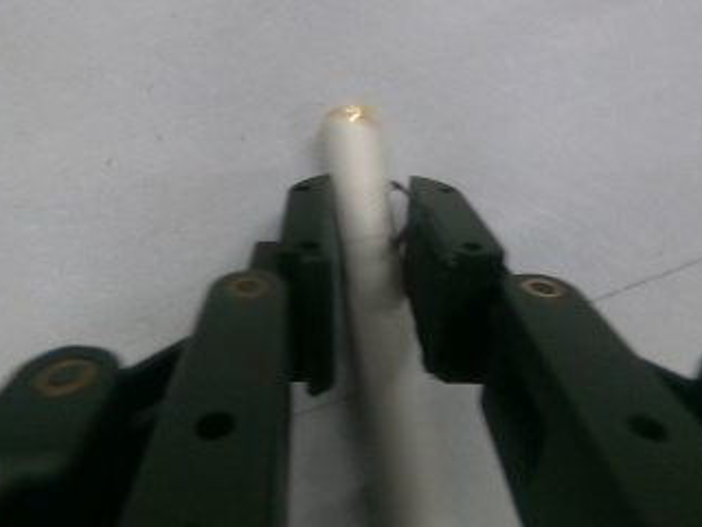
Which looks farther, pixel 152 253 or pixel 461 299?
pixel 152 253

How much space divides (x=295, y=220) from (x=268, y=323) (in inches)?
0.95

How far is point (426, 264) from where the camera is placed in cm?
8.7

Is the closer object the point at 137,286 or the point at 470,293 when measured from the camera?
the point at 470,293

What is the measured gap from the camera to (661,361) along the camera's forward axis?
116mm

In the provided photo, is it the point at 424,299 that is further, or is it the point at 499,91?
the point at 499,91

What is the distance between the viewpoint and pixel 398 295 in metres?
0.099

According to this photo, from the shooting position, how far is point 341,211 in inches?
3.88

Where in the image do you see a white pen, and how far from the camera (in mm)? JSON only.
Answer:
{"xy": [363, 207], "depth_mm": 97}

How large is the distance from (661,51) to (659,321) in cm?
6.5

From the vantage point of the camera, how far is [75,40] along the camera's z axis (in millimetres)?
103

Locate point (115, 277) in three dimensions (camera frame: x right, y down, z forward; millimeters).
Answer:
(-52, 3, 104)

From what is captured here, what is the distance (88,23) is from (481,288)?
0.101 metres

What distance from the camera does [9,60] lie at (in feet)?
0.333

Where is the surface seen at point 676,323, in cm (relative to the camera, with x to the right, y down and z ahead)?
(7.9, 1.5, 11.7)

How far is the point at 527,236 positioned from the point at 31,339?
0.115 metres

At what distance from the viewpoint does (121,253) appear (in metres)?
0.104

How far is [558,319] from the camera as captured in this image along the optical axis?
7.1cm
